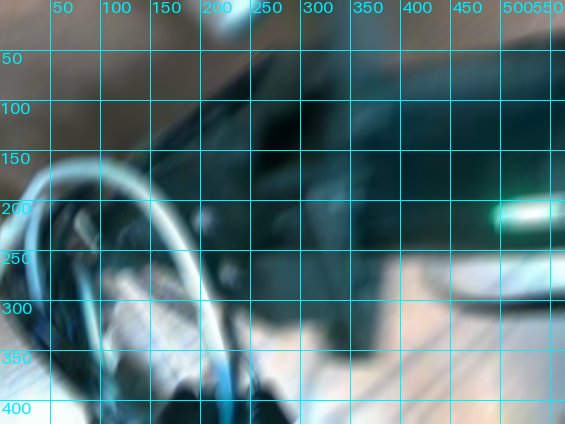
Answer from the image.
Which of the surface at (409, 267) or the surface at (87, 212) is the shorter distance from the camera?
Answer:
The surface at (87, 212).
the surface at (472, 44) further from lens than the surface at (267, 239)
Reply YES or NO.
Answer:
YES.
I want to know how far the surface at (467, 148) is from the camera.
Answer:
Roughly 11.3 centimetres.
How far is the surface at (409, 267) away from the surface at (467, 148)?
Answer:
Roughly 18.8 centimetres.
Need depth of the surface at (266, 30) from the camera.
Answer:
Roughly 26.9 centimetres.
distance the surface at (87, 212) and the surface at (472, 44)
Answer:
Roughly 28.2 centimetres.
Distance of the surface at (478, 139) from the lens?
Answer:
Roughly 11.2 centimetres.
